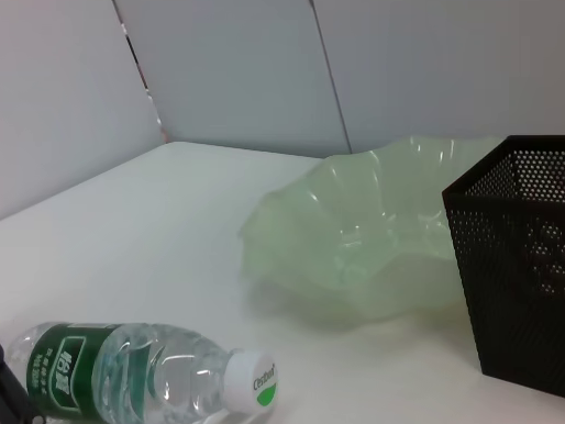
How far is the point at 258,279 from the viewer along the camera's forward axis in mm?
532

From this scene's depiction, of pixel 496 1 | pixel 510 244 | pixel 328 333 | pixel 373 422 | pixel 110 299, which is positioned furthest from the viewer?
pixel 110 299

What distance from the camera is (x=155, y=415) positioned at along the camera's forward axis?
371 millimetres

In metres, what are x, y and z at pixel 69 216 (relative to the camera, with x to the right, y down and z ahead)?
(-0.261, 0.006, 0.817)

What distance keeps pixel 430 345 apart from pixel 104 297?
306 millimetres

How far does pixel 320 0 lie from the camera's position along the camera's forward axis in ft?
2.142

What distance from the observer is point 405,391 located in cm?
36.9

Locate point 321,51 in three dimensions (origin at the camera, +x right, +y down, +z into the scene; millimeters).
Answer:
(40, -167, 686)

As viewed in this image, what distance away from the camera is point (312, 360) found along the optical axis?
41.6cm

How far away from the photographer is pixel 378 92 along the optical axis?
0.656 metres

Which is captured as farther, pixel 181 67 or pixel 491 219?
pixel 181 67

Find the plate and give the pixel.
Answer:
[374, 249]

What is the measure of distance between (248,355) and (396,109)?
361mm

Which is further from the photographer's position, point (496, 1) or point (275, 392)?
point (496, 1)

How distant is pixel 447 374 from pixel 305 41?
16.80 inches

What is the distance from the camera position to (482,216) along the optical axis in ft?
1.024

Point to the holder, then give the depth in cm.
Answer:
[539, 270], 30.6 cm

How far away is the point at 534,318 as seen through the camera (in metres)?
0.321

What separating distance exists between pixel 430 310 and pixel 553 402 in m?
0.108
